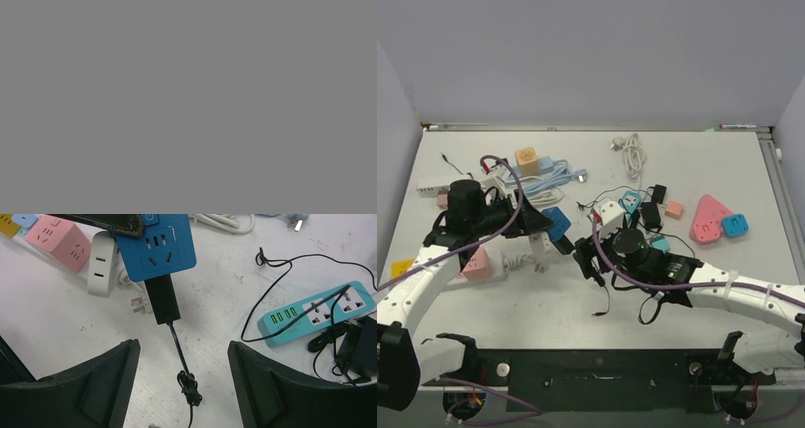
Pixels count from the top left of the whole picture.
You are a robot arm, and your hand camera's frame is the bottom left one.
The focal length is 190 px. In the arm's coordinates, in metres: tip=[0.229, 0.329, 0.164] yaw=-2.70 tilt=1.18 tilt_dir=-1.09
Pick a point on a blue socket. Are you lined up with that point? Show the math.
Blue socket: pixel (158, 245)
Where the gripper would land if lowered straight down: (194, 363)
Gap right in the image ≈ -0.018 m
Gap up in the image ≈ 0.077 m
Image right, in the arm's axes = (cos(yaw), sin(yaw)) = (cos(-2.70), sin(-2.70)) = (-0.904, -0.427)
Image up, in the arm's axes = (-sin(yaw), cos(yaw)) = (0.427, -0.904)
Move = gap right × image right + gap up × image up = -0.018 × (-0.904, -0.427) + 0.077 × (0.427, -0.904) = (0.049, -0.062) m
Target = tip + move = (0.229, 0.329) + (0.049, -0.062) = (0.278, 0.267) m
Distance to move = √(0.049² + (-0.062)²) = 0.079 m
Lined up (within 0.02 m)? 0.079 ≥ 0.02, so no
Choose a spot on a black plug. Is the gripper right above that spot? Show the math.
Black plug: pixel (163, 300)
Where the gripper would land if lowered straight down: (194, 363)
Gap right in the image ≈ -0.023 m
Gap up in the image ≈ 0.047 m
Image right, in the arm's axes = (cos(yaw), sin(yaw)) = (cos(-2.70), sin(-2.70)) = (-0.904, -0.427)
Image up, in the arm's axes = (-sin(yaw), cos(yaw)) = (0.427, -0.904)
Move = gap right × image right + gap up × image up = -0.023 × (-0.904, -0.427) + 0.047 × (0.427, -0.904) = (0.041, -0.033) m
Target = tip + move = (0.229, 0.329) + (0.041, -0.033) = (0.270, 0.296) m
Distance to move = √(0.041² + (-0.033)²) = 0.053 m
Lined up (within 0.02 m)? 0.053 ≥ 0.02, so no
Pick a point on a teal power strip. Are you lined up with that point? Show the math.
Teal power strip: pixel (315, 312)
Where the gripper would land if lowered straight down: (194, 363)
Gap right in the image ≈ 0.178 m
Gap up in the image ≈ 0.066 m
Image right, in the arm's axes = (cos(yaw), sin(yaw)) = (cos(-2.70), sin(-2.70)) = (-0.904, -0.427)
Image up, in the arm's axes = (-sin(yaw), cos(yaw)) = (0.427, -0.904)
Move = gap right × image right + gap up × image up = 0.178 × (-0.904, -0.427) + 0.066 × (0.427, -0.904) = (-0.133, -0.136) m
Target = tip + move = (0.229, 0.329) + (-0.133, -0.136) = (0.096, 0.193) m
Distance to move = √((-0.133)² + (-0.136)²) = 0.190 m
Lined up (within 0.02 m)? 0.190 ≥ 0.02, so no
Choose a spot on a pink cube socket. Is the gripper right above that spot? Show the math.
Pink cube socket: pixel (60, 242)
Where the gripper would land if lowered straight down: (194, 363)
Gap right in the image ≈ -0.188 m
Gap up in the image ≈ 0.164 m
Image right, in the arm's axes = (cos(yaw), sin(yaw)) = (cos(-2.70), sin(-2.70)) = (-0.904, -0.427)
Image up, in the arm's axes = (-sin(yaw), cos(yaw)) = (0.427, -0.904)
Move = gap right × image right + gap up × image up = -0.188 × (-0.904, -0.427) + 0.164 × (0.427, -0.904) = (0.240, -0.068) m
Target = tip + move = (0.229, 0.329) + (0.240, -0.068) = (0.469, 0.261) m
Distance to move = √(0.240² + (-0.068)²) = 0.249 m
Lined up (within 0.02 m)? 0.249 ≥ 0.02, so no
